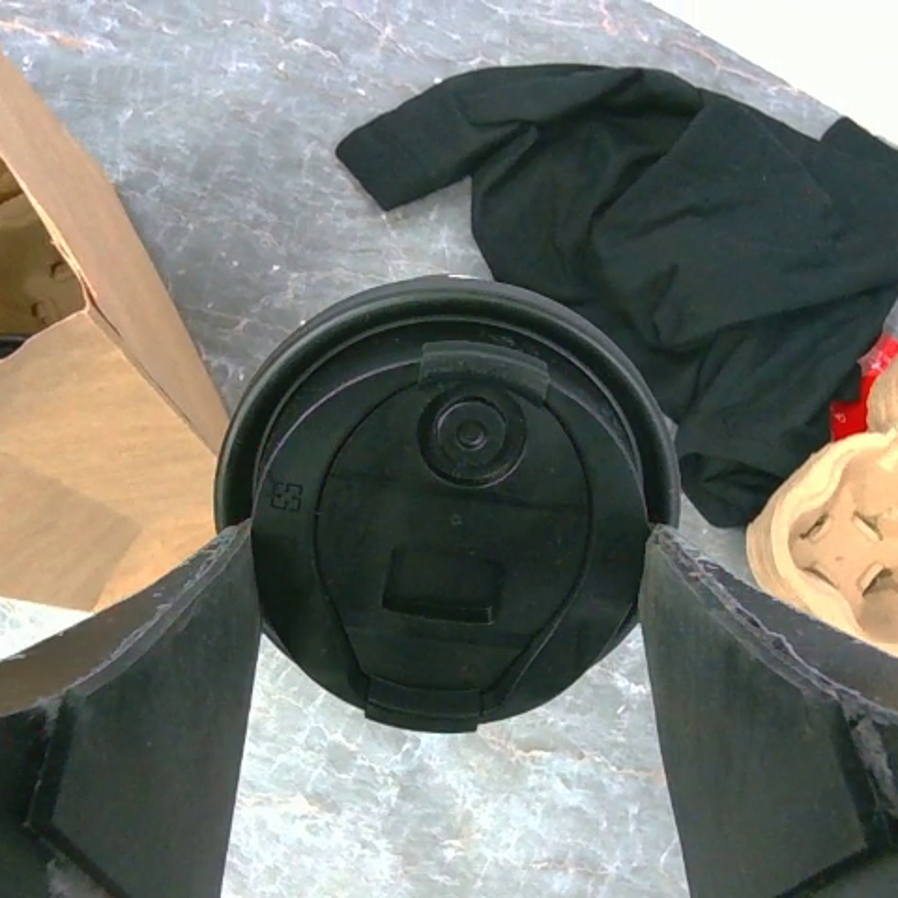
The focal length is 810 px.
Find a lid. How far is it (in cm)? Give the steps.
Location: (451, 481)
Endpoints: (289, 653), (606, 337)
Apparent size = sqrt((606 - 289)^2 + (653 - 337)^2) = 448 px
True size: about 8.1 cm
Distance from the camera = focal length * true size / apparent size = 810 * 8.1 / 448 = 14.6 cm
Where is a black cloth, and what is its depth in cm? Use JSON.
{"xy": [732, 234], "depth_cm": 45.7}
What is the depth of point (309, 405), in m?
0.138
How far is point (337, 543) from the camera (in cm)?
14.4
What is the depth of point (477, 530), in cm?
14.4
